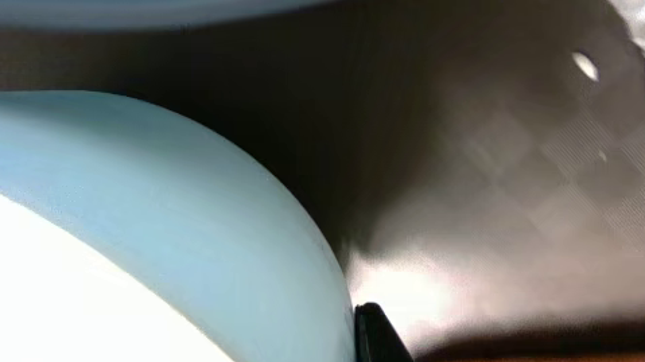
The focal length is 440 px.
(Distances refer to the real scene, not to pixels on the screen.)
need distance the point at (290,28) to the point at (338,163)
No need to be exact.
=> Somewhere around 32 mm.
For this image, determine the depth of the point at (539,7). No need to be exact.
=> Depth: 84 mm.
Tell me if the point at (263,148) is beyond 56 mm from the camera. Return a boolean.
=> True
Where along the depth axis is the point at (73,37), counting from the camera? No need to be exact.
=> Maybe 96 mm.
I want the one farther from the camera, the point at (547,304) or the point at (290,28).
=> Probably the point at (547,304).
